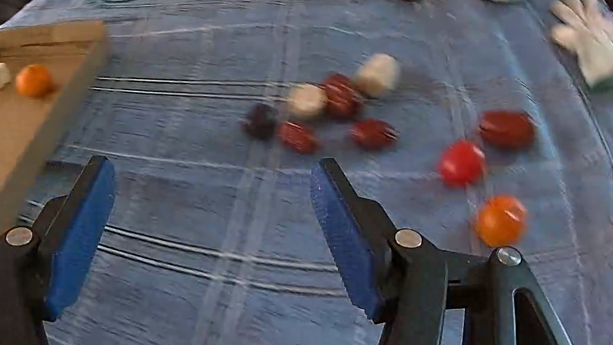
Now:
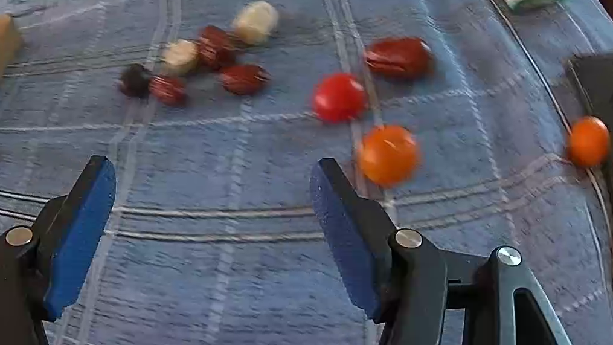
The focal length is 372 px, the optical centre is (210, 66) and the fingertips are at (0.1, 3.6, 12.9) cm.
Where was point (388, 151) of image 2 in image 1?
[506, 219]
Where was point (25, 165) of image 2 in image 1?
[130, 198]
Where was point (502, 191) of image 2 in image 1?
[578, 256]
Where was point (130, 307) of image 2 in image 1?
out of view
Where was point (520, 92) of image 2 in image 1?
[596, 168]
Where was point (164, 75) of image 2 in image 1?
[291, 120]
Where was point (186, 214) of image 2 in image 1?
[323, 268]
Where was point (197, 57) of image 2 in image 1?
[326, 105]
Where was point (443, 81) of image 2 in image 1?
[540, 153]
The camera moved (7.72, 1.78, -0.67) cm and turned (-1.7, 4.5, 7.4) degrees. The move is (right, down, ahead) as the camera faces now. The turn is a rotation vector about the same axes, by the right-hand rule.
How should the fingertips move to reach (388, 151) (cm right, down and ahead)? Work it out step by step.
In image 1: (506, 219)
Lens distortion: too large to triangulate
Depth ≈ 17.2 cm
Right of the camera ≈ 9.2 cm
Down from the camera ≈ 4.4 cm
From the fingertips = (right, down, depth) - fingertips = (9.2, 4.4, 17.2) - (0.1, 3.6, 12.9) = (9.1, 0.8, 4.3) cm
If I closed now, would that point be between the fingertips? no
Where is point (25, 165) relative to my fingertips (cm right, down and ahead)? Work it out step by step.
In image 1: (130, 198)
Lens distortion: too large to triangulate
Depth ≈ 25.0 cm
Right of the camera ≈ -14.0 cm
Down from the camera ≈ 7.5 cm
From the fingertips = (right, down, depth) - fingertips = (-14.0, 7.5, 25.0) - (0.1, 3.6, 12.9) = (-14.1, 3.9, 12.1) cm
If I closed now, would that point be between the fingertips? no
